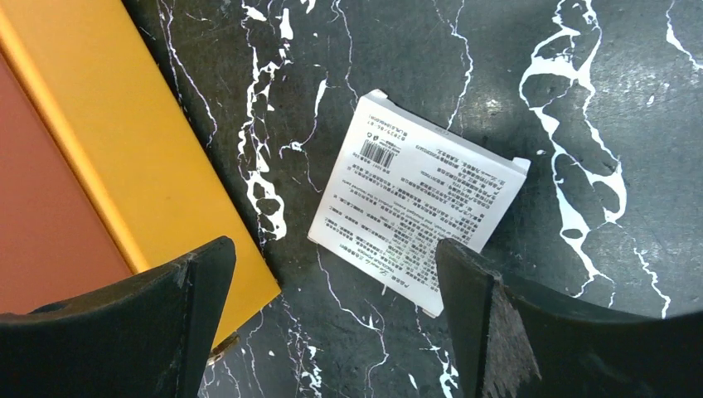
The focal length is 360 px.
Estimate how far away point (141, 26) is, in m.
0.220
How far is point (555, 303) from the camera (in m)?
0.078
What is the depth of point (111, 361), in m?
0.073
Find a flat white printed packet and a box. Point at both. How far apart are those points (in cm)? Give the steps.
Flat white printed packet: pixel (414, 199), depth ≈ 16.1 cm
Box: pixel (124, 149), depth ≈ 17.4 cm
Gap across the image ≈ 14.1 cm
Depth gap = 17.4 - 16.1 = 1.3 cm
Straight-line distance = √(gap across the image² + depth gap²) = √(14.1² + 1.3²) = 14.2 cm
